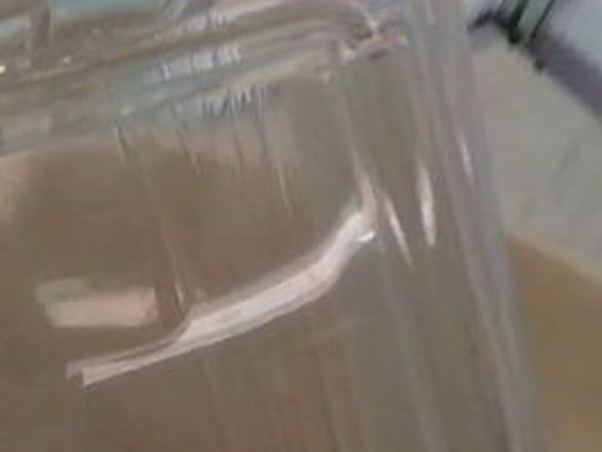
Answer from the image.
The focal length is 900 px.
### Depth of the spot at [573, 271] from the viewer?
6.4 inches

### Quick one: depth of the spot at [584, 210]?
23.6 inches

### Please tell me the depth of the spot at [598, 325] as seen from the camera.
6.5 inches

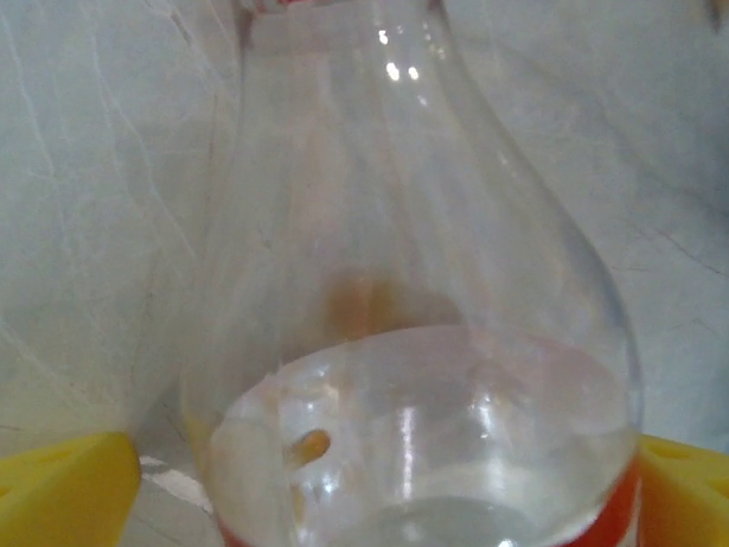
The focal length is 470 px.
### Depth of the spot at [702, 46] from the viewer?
4.4 inches

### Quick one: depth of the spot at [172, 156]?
3.2 inches

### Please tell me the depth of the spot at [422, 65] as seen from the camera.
3.7 inches

